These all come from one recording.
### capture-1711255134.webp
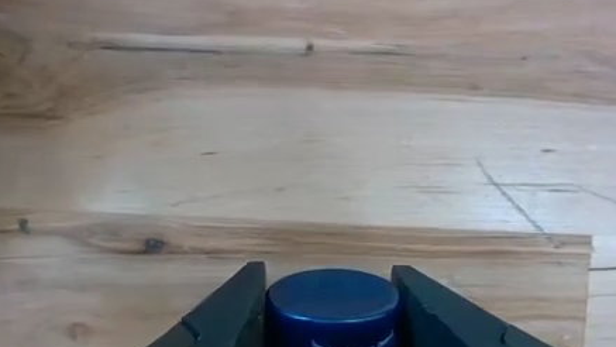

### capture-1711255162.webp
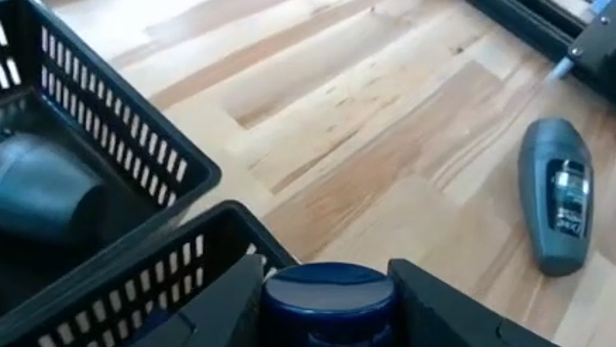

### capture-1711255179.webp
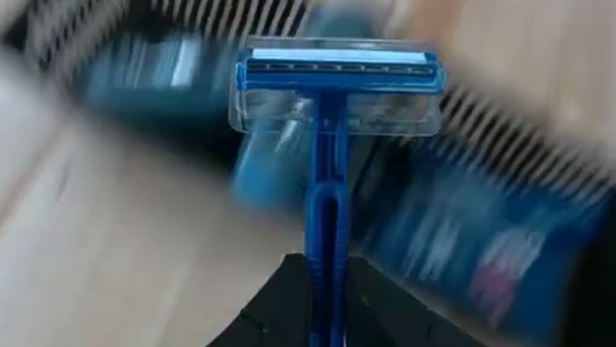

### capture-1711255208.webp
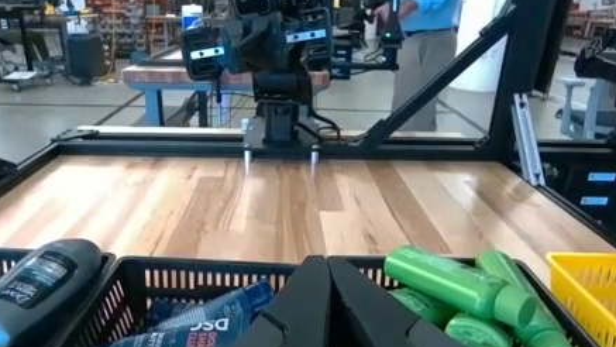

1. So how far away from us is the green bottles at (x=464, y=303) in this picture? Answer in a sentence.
The camera is separated from the green bottles at (x=464, y=303) by 29.0 cm.
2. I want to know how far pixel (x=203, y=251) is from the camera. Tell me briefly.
The range from the camera to pixel (x=203, y=251) is 47.2 cm.
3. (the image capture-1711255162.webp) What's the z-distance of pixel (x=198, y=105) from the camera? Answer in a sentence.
Seen from the camera, pixel (x=198, y=105) lies at a depth of 30.8 cm.
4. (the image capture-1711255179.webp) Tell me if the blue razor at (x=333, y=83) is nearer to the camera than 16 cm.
yes
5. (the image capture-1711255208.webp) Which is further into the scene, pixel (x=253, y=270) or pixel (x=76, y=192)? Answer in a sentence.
Comparing pixel (x=76, y=192) and pixel (x=253, y=270), the more distant object is pixel (x=76, y=192).
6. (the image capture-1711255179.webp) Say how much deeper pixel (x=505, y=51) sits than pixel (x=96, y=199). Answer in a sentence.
Pixel (x=505, y=51) is more remote from the camera than pixel (x=96, y=199) by 11.0 cm.
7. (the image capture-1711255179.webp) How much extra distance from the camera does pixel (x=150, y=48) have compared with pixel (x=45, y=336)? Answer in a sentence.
The distance from the camera to pixel (x=150, y=48) exceeds that to pixel (x=45, y=336) by 3.0 cm.
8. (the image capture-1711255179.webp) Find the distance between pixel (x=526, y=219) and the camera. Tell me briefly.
The range from the camera to pixel (x=526, y=219) is 22.6 cm.
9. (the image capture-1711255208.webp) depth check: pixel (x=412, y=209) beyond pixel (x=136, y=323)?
yes
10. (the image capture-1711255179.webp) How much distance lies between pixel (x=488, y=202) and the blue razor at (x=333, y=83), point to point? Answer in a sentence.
A string stretched from pixel (x=488, y=202) to the blue razor at (x=333, y=83) would measure 16.2 cm.
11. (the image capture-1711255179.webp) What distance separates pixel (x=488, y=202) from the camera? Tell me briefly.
Pixel (x=488, y=202) is at a depth of 23.1 cm.
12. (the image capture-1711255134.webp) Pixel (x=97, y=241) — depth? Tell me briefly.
The distance from the camera to pixel (x=97, y=241) is 11.4 cm.
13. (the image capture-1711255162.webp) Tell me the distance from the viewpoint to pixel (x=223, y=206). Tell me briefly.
The z-distance from the camera to pixel (x=223, y=206) is 19.7 cm.
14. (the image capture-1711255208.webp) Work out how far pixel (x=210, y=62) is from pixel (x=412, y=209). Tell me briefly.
Pixel (x=210, y=62) and pixel (x=412, y=209) sit about 31.9 cm from each other.
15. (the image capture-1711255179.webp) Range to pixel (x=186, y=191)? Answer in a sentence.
The distance between the camera and pixel (x=186, y=191) comes out to 23.6 cm.
